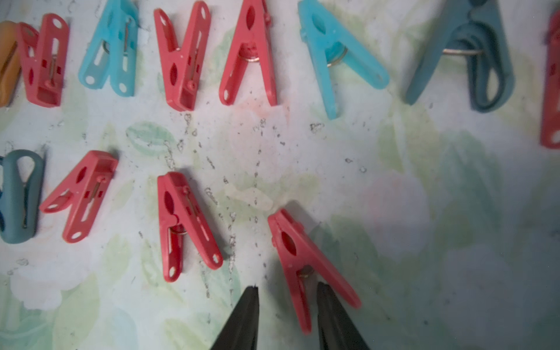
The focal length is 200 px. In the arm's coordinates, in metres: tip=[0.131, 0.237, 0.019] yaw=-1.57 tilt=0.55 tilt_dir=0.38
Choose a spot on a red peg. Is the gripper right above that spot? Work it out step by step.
Red peg: pixel (300, 254)
Going straight down, the gripper lands at: (283, 293)
Offset right in the image ≈ 0.008 m
Offset up in the image ≈ 0.018 m
Image right, in the arm's axes = (cos(yaw), sin(yaw)) = (cos(-1.57), sin(-1.57)) = (0.001, -1.000)
Image up, in the arm's axes = (-sin(yaw), cos(yaw)) = (1.000, 0.001)
Move = offset right * image right + offset up * image up = 0.008 * (0.001, -1.000) + 0.018 * (1.000, 0.001) = (0.018, -0.008) m
Goal = tip + move = (0.131, 0.237) + (0.018, -0.008) = (0.149, 0.229) m
Length of the move = sqrt(0.018^2 + (-0.008)^2) = 0.01970 m
Lined up (within 0.02 m)? 0.01970 < 0.02, so yes
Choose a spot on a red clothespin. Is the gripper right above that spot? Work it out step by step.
Red clothespin: pixel (80, 191)
Going straight down, the gripper lands at: (283, 293)
Offset right in the image ≈ -0.124 m
Offset up in the image ≈ 0.044 m
Image right, in the arm's axes = (cos(yaw), sin(yaw)) = (cos(-1.57), sin(-1.57)) = (0.001, -1.000)
Image up, in the arm's axes = (-sin(yaw), cos(yaw)) = (1.000, 0.001)
Move = offset right * image right + offset up * image up = -0.124 * (0.001, -1.000) + 0.044 * (1.000, 0.001) = (0.044, 0.124) m
Goal = tip + move = (0.131, 0.237) + (0.044, 0.124) = (0.175, 0.361) m
Length of the move = sqrt(0.044^2 + 0.124^2) = 0.132 m
Lined up (within 0.02 m)? 0.132 >= 0.02, so no
